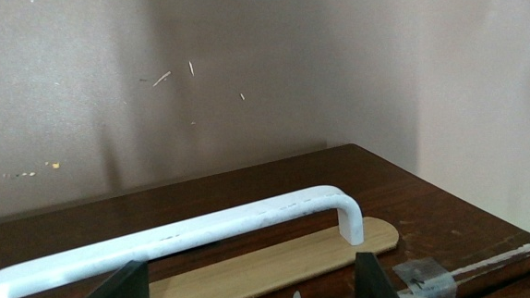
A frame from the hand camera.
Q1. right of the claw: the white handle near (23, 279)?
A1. No

